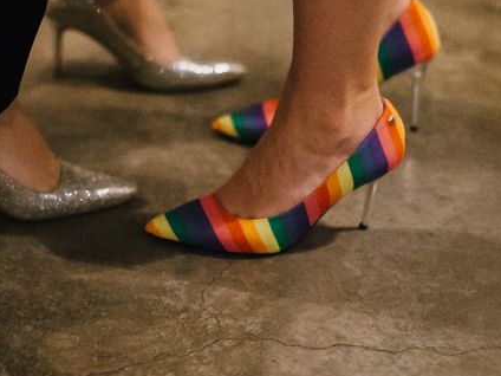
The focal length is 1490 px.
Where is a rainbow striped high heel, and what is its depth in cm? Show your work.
Position in the image: (295, 220)
Edge pixels: (158, 237), (404, 147)
Apparent span = sqrt((404 - 158)^2 + (237 - 147)^2) = 262 px
Physical span ≈ 23.5 cm
Depth = focal length * physical span / apparent span = 1490 * 23.5 / 262 = 133.6 cm
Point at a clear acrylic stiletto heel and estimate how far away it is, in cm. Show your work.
Position in the image: (417, 94)
Edge pixels: (414, 131), (421, 64)
Apparent span = sqrt((421 - 414)^2 + (131 - 64)^2) = 67 px
Physical span ≈ 6.9 cm
Depth = focal length * physical span / apparent span = 1490 * 6.9 / 67 = 153.4 cm
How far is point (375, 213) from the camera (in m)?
1.419
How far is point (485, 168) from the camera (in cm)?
148.3
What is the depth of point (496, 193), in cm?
144.5
